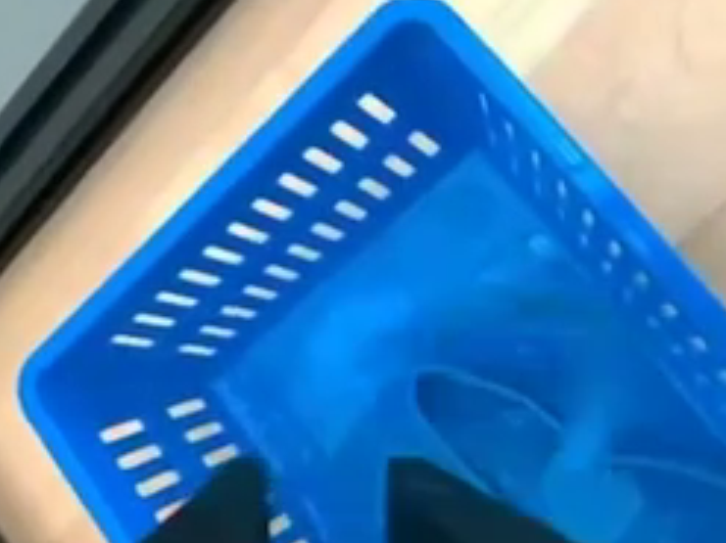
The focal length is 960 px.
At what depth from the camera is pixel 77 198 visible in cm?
25.0

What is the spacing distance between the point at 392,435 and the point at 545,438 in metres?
0.034

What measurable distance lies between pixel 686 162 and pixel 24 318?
170 millimetres

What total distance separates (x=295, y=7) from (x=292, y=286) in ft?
0.222

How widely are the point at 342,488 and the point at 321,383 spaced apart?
0.026 meters

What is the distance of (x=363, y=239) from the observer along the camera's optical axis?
0.725 ft

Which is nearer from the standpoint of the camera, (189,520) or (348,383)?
(189,520)

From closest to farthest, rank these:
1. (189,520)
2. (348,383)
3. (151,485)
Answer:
(189,520) < (151,485) < (348,383)

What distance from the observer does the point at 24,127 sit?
237mm

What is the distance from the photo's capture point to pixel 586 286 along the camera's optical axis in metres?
0.209

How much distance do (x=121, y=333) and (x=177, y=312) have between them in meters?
0.014

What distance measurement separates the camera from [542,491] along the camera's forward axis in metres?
0.211

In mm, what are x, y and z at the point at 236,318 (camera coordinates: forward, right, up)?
(221, -30, -11)

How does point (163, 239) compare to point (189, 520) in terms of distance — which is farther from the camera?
point (163, 239)

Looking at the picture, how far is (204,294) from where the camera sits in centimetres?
20.2

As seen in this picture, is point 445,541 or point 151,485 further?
point 151,485

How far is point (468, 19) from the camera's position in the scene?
221 millimetres

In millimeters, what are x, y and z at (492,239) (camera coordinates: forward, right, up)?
(215, 27, 7)

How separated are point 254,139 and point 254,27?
73 mm

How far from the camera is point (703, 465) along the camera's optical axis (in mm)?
201

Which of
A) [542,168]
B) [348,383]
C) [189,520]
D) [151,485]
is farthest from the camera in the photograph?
[348,383]

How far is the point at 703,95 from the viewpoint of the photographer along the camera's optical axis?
0.207m

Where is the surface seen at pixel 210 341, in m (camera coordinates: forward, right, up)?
(0.222, -0.037, -0.017)
